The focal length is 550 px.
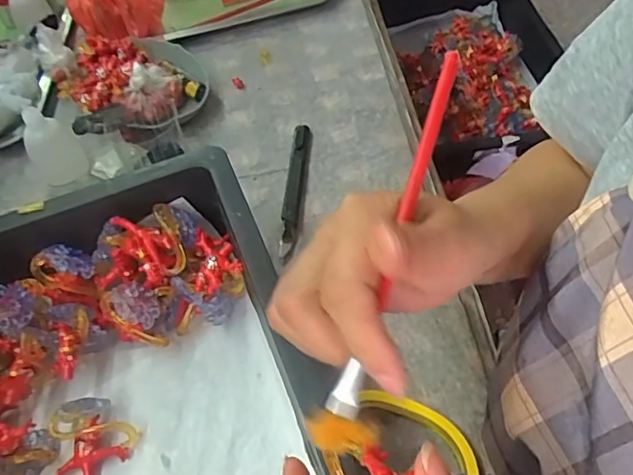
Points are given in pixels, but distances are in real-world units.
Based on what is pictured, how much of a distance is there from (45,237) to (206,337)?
0.14 meters

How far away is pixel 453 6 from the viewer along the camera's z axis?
3.350 feet

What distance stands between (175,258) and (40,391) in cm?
13.9

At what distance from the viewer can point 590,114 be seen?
31.4cm

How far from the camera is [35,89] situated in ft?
1.92

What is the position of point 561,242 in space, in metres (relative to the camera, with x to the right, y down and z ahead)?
(0.125, 0.003, 0.281)

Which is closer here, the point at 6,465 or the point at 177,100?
the point at 6,465

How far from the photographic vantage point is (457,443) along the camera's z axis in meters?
0.36

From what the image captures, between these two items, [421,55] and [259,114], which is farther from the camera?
[421,55]

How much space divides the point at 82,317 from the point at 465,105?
703 mm

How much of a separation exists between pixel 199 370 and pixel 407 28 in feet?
2.73

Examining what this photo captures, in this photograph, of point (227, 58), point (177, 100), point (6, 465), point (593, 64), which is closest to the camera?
point (593, 64)

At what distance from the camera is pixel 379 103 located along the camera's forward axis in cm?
56.2

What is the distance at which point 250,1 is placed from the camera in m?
0.67

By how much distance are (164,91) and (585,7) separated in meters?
1.65

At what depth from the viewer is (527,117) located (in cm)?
86.6

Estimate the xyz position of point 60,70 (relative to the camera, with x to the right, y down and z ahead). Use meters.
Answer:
(-0.278, -0.181, 0.597)

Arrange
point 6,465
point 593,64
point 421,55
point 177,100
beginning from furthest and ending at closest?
point 421,55 → point 177,100 → point 6,465 → point 593,64

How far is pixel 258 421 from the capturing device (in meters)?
0.38

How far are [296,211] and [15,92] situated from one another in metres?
0.32

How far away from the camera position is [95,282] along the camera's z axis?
409 mm

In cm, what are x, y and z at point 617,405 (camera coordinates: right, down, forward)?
(12.3, 6.9, 22.6)
